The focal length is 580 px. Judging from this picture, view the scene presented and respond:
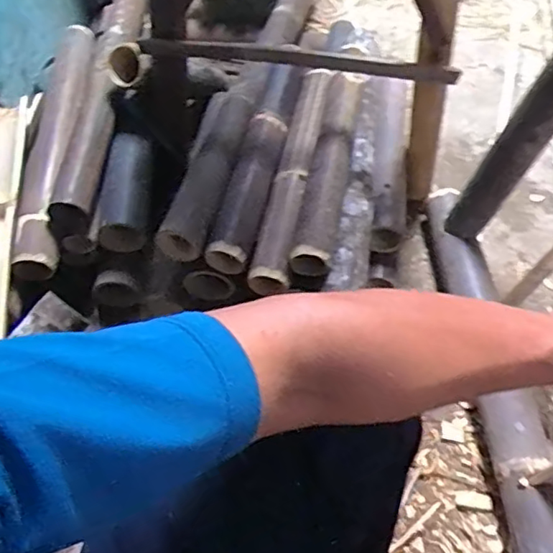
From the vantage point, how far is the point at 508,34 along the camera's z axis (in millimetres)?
1343

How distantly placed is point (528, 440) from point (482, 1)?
43.47 inches

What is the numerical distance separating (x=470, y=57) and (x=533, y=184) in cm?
38.9

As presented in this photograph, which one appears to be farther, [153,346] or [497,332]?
[497,332]

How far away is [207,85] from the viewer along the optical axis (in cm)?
112.2

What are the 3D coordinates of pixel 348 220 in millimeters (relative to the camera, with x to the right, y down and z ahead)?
(103, -80, 824)

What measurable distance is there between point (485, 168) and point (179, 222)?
44.2cm

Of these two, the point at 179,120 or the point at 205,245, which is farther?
the point at 179,120

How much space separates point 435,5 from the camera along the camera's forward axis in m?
0.762

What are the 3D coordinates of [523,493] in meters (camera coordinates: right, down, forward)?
(0.301, 0.264, 0.703)

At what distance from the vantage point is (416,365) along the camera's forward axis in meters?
0.346

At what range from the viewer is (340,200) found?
2.653ft

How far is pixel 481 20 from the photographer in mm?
1363

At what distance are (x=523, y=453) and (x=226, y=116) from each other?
667 millimetres

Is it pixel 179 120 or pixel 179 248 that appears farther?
pixel 179 120

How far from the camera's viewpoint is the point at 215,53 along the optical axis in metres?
0.855

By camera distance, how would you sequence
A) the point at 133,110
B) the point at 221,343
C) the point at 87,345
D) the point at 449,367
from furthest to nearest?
the point at 133,110 > the point at 449,367 > the point at 221,343 > the point at 87,345

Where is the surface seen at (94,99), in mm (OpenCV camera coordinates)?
(-285, -277, 900)

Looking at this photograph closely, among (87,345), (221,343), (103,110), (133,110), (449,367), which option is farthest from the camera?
(133,110)

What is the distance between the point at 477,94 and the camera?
1228 millimetres

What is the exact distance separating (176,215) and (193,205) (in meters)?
0.033

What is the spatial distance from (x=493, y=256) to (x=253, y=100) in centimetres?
49.5

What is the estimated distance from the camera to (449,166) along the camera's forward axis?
1103 mm
